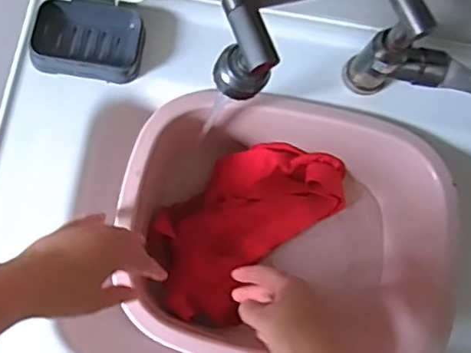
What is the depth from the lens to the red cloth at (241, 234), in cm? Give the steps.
Edges: (328, 154), (179, 319)
Real size across the line of sight ≈ 27.1 cm
Apparent size = √((328 − 179)² + (319 − 154)²) = 222 px
Focal length ≈ 600 px
Distance from the camera = focal length × real size / apparent size = 600 × 27.1 / 222 = 73.2 cm
